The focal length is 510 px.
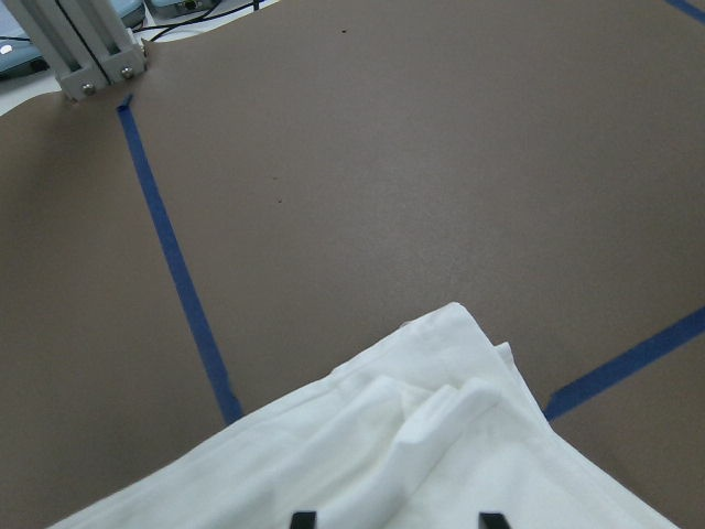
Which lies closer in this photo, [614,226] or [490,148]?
[614,226]

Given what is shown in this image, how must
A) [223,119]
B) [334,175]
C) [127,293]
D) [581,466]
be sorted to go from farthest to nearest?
[223,119]
[334,175]
[127,293]
[581,466]

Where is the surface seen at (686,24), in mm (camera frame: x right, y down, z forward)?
(236, -169, 359)

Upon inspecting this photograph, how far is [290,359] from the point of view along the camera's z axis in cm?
26.6

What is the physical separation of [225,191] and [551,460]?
0.809ft

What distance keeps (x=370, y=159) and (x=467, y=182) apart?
0.065m

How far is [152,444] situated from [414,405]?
0.131 meters

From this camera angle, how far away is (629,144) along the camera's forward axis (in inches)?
12.14

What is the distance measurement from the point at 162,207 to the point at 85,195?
0.211 ft

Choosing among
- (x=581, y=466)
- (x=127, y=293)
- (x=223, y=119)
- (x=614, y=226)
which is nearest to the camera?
(x=581, y=466)

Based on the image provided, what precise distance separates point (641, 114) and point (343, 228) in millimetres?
202

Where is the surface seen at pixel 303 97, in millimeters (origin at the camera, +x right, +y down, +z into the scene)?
(-37, -123, 378)

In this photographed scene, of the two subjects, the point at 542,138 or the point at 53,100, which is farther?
the point at 53,100

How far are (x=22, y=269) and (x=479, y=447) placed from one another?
0.979ft

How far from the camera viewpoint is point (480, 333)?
0.252m

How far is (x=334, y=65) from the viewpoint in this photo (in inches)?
15.47

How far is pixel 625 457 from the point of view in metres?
0.217

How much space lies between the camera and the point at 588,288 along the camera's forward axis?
0.261m

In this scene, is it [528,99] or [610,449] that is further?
[528,99]

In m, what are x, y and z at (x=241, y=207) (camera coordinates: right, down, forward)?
(-0.072, -0.036, 0.328)

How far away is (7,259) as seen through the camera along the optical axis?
1.097 feet

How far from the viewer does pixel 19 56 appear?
0.624 meters

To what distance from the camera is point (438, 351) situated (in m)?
0.250
